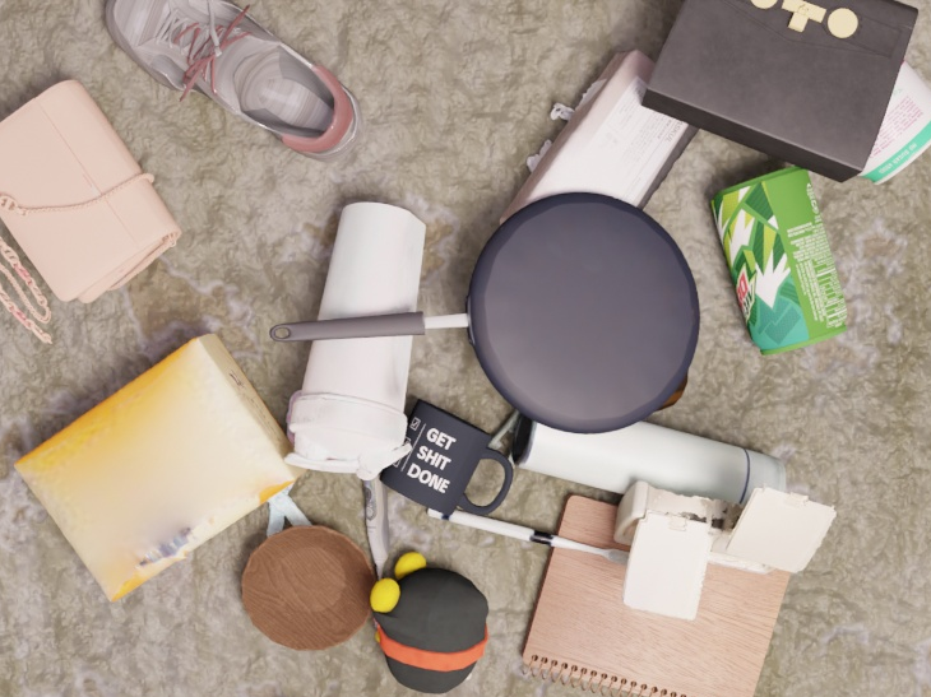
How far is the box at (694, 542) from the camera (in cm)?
92.7
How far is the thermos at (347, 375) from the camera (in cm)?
96.7
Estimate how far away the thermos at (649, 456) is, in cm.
100.3
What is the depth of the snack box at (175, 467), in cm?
98.4
